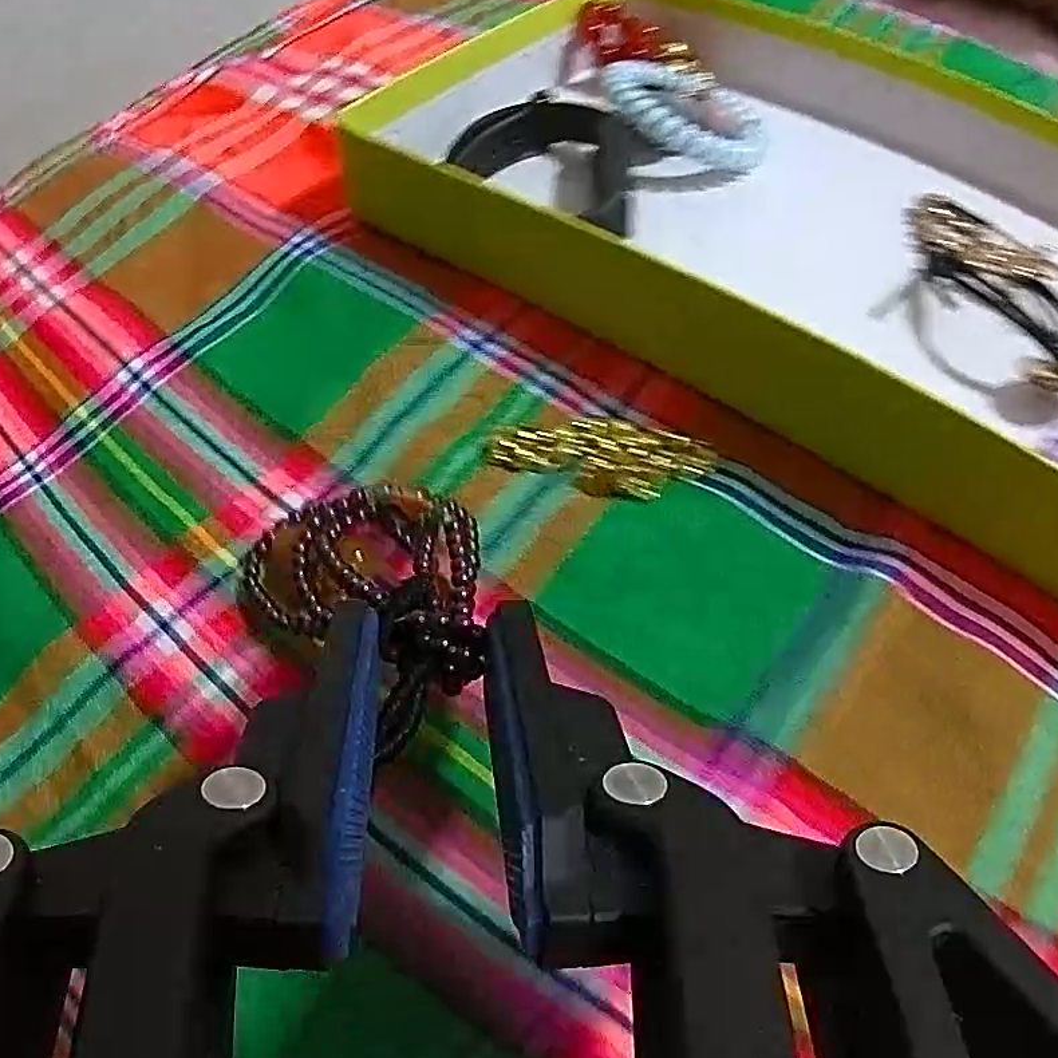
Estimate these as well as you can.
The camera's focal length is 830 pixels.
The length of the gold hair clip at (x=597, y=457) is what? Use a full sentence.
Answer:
End to end, the gold hair clip at (x=597, y=457) spans about 44 mm.
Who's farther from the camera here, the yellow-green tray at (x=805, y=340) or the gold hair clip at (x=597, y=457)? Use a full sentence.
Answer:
Between the gold hair clip at (x=597, y=457) and the yellow-green tray at (x=805, y=340), the one that lies farther from the camera is the gold hair clip.
